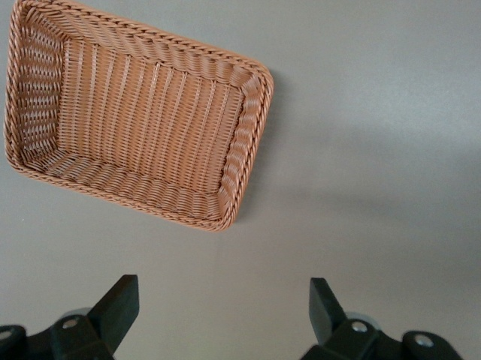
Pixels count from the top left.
- the basket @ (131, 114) lateral offset from jaws: 0.163 metres to the left
- the basket up/down from approach axis (gripper frame): 0.143 metres up
